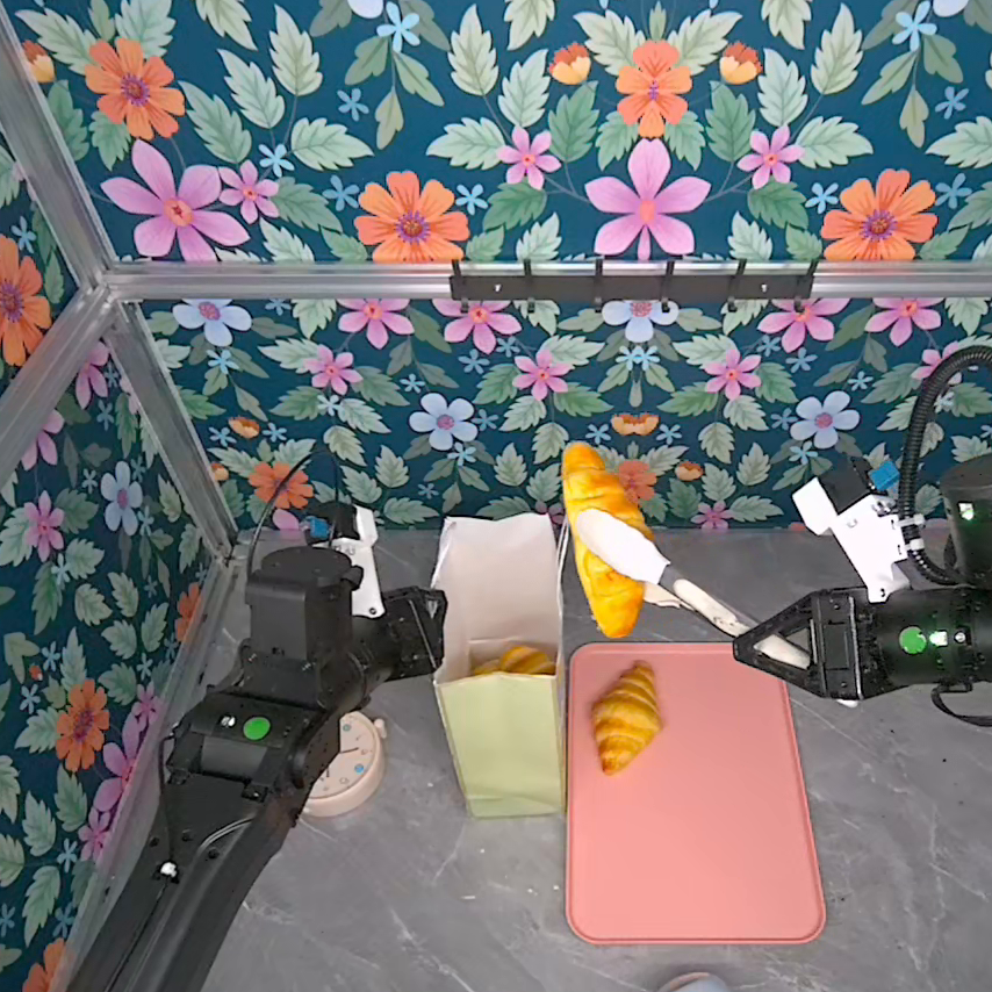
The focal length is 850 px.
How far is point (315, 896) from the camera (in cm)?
91.0
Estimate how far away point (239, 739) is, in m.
0.507
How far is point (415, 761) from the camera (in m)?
1.010
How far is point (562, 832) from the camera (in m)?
0.940
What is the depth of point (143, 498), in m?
1.086
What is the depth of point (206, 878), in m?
0.461
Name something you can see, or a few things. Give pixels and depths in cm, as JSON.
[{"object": "green painted paper bag", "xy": [500, 674], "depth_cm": 76.1}, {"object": "striped yellow bread roll", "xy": [519, 659], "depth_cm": 95.2}, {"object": "pink plastic tray", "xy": [689, 821], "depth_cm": 96.6}, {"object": "pink round alarm clock", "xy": [347, 785], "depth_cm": 95.1}, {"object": "yellow croissant", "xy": [626, 713], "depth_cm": 98.5}]
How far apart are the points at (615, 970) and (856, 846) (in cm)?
30.0
